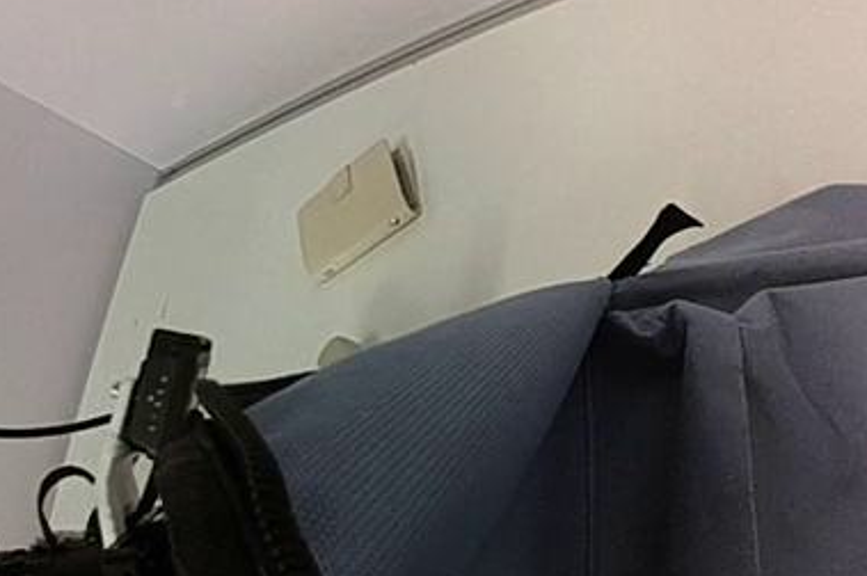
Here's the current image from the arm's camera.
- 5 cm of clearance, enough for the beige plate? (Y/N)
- N.
